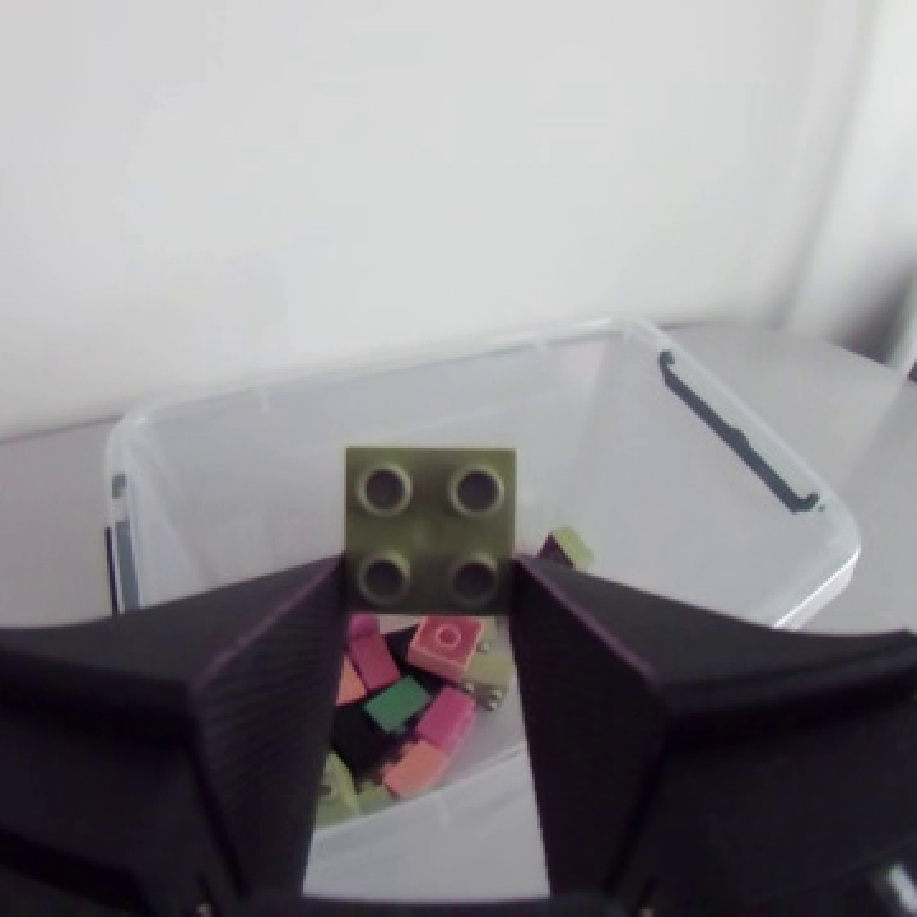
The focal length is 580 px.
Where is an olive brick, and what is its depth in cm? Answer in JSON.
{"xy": [429, 528], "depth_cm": 10.0}
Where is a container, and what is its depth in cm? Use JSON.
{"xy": [706, 421], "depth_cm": 28.0}
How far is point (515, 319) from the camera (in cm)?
59.2
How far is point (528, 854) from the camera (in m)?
0.240
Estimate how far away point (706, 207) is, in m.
0.583
